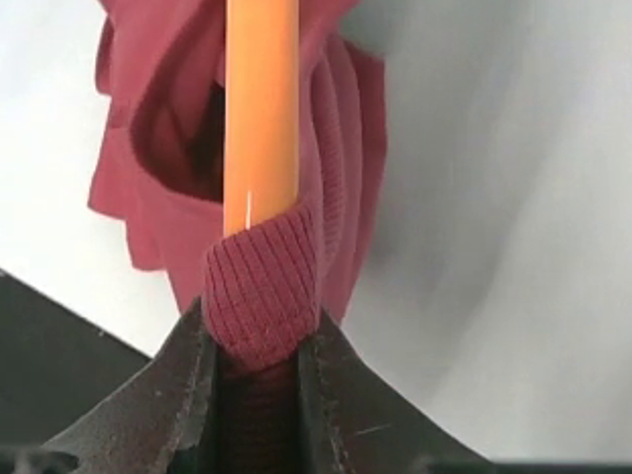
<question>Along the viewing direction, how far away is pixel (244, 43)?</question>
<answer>about 12.2cm</answer>
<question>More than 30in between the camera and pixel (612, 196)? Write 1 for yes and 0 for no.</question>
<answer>0</answer>
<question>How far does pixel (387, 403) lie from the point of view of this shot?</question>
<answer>about 9.7cm</answer>
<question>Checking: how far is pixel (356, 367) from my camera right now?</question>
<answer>about 11.0cm</answer>
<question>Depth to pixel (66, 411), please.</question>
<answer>about 42.9cm</answer>
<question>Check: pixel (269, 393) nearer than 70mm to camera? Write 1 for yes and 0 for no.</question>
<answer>0</answer>
